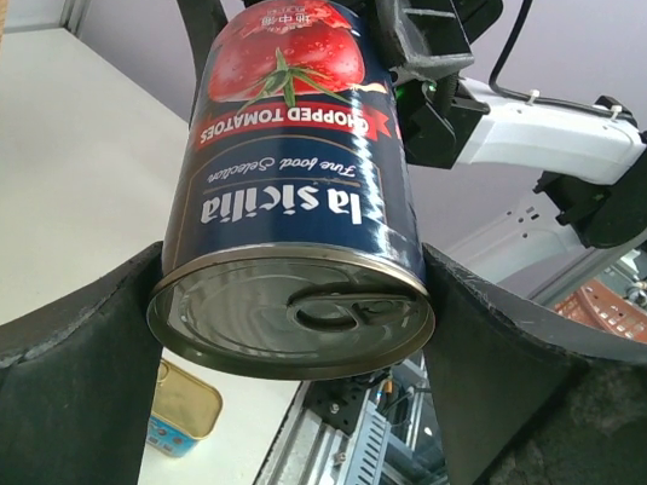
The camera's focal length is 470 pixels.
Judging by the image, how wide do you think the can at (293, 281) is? 6.5 centimetres
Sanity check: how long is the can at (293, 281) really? 12.0 centimetres
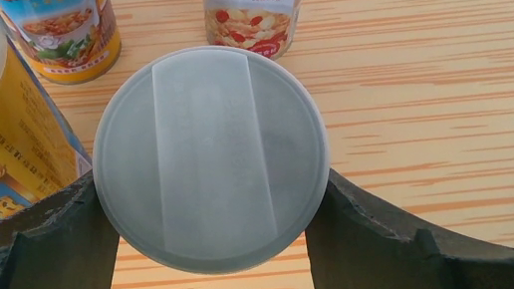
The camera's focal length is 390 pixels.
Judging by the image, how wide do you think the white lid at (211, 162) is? 6.5 centimetres
